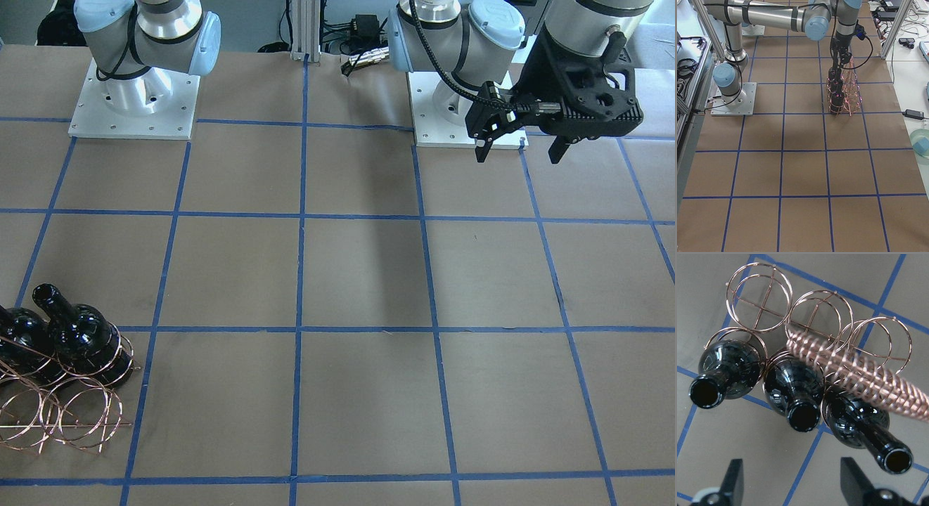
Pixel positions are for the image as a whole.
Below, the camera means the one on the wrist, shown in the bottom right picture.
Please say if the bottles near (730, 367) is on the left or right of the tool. left
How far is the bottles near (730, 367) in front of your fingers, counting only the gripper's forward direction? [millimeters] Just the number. 86
